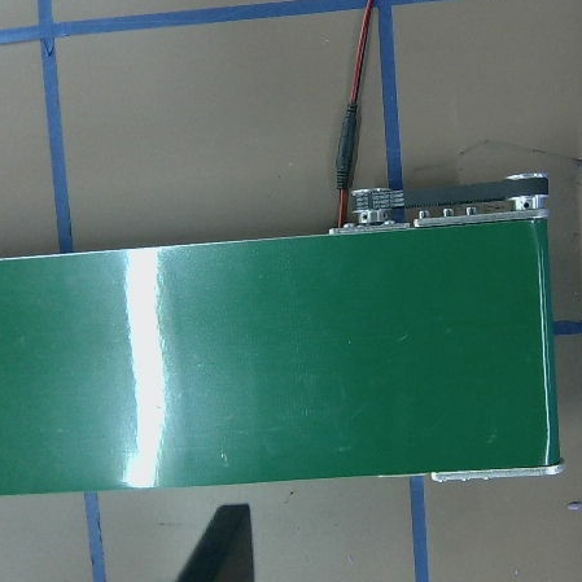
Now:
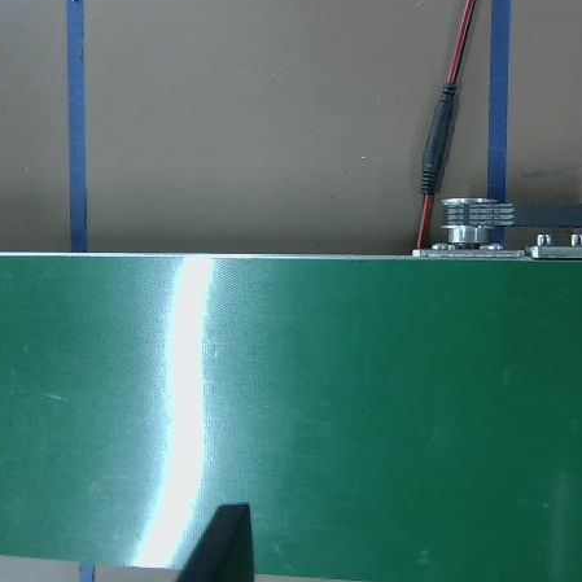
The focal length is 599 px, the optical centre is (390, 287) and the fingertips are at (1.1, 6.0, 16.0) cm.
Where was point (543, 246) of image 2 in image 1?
[423, 219]
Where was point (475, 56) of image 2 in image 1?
[370, 81]
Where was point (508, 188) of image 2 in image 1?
[404, 180]
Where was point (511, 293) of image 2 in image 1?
[402, 255]
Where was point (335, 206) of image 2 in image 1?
[271, 203]
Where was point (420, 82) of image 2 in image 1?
[329, 103]
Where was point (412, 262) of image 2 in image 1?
[328, 238]
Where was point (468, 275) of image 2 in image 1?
[370, 244]
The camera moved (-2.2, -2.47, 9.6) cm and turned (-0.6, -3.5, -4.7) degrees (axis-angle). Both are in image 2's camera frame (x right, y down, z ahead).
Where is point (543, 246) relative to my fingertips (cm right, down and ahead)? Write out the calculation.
Match in image 1: (423, 219)
Lens distortion: small
With the camera's turn undone = (423, 219) rotated by (0.6, 3.5, 4.7) degrees = (466, 217)
Shift in x = 466 − 543 = -77 px
Pixels from centre = 466 − 390 = 76 px
Depth = (focal length × move right − pixels from centre × move ahead) / shift = (599 × (-2.2) − 76 × 9.6) / (-77) = (-1317.8 − 729.6) / (-77) = -2047.4 / (-77) = 26.6 cm
Right of the camera = (x − centre x) × depth / focal length = (543 − 390) × 26.6 / 599 = 6.8 cm
Down from the camera = (y − centre y) × depth / focal length = (246 − 287) × 26.6 / 599 = -1.8 cm
From the fingertips = (right, down, depth) − fingertips = (6.8, -1.8, 26.6) − (1.1, 6.0, 16.0) = (5.7, -7.8, 10.6) cm
Would the fingertips close on that exact spot? no
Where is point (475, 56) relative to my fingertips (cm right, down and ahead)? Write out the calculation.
Match in image 1: (370, 81)
Lens distortion: small
With the camera's turn undone = (370, 81) rotated by (0.6, 3.5, 4.7) degrees = (424, 74)
Shift in x = 424 − 475 = -51 px
Pixels from centre = 424 − 390 = 34 px
Depth = (focal length × move right − pixels from centre × move ahead) / shift = (599 × (-2.2) − 34 × 9.6) / (-51) = (-1317.8 − 326.4) / (-51) = -1644.2 / (-51) = 32.2 cm
Right of the camera = (x − centre x) × depth / focal length = (475 − 390) × 32.2 / 599 = 4.6 cm
Down from the camera = (y − centre y) × depth / focal length = (56 − 287) × 32.2 / 599 = -12.4 cm
From the fingertips = (right, down, depth) − fingertips = (4.6, -12.4, 32.2) − (1.1, 6.0, 16.0) = (3.5, -18.4, 16.2) cm
Would the fingertips close on that exact spot? no
